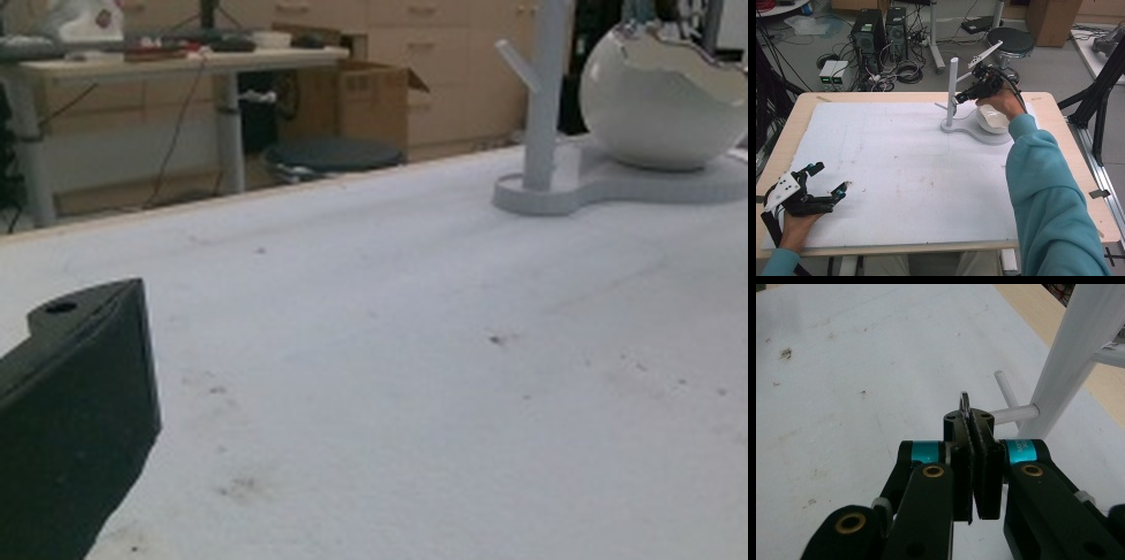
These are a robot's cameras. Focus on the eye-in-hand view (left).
Would the mug near (662, 94) go between two walls 8 cm apart? (yes/no)
No
How far is the post near (551, 41) to the mug near (662, 94)?
10.8 cm
The mug near (662, 94) — depth?
48.3 cm
